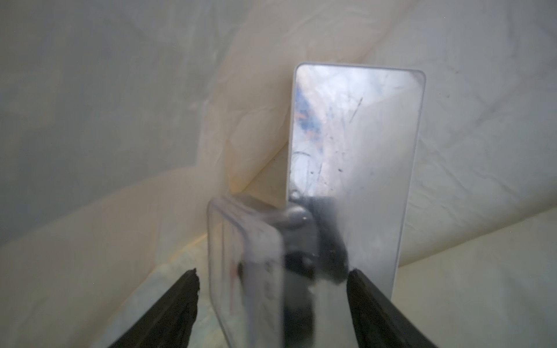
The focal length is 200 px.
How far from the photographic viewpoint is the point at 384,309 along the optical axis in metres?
0.068

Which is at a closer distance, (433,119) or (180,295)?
(180,295)

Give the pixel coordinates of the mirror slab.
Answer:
(361, 135)

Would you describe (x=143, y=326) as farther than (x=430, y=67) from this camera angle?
No

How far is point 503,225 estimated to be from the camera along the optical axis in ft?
0.327

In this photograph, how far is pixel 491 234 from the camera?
9.9 centimetres

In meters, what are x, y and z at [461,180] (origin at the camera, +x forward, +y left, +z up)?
(0.103, -0.100, -0.005)

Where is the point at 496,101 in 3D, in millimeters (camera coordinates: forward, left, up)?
(90, -103, 29)

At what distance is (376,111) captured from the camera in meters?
0.081

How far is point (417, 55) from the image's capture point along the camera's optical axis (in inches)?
3.78

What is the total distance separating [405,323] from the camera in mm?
63

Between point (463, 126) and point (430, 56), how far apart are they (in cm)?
3.6

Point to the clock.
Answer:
[246,255]

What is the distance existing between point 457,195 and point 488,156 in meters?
0.022

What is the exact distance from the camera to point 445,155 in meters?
0.102

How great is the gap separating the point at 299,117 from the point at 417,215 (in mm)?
94

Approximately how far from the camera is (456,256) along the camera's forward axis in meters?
0.107
